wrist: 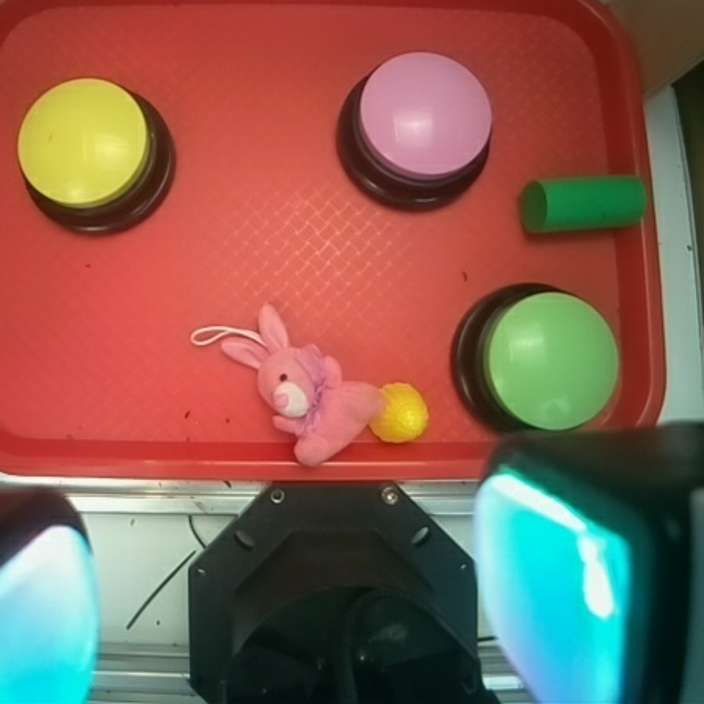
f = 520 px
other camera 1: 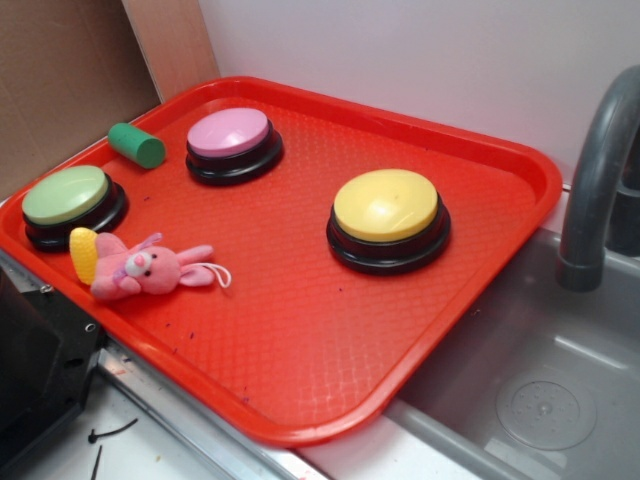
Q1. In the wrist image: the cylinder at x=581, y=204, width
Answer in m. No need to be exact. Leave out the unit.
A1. 0.03

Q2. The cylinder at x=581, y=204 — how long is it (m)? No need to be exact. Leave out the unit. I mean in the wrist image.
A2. 0.07

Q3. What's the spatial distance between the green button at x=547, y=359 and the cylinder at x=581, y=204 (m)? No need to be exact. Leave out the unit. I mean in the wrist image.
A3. 0.09

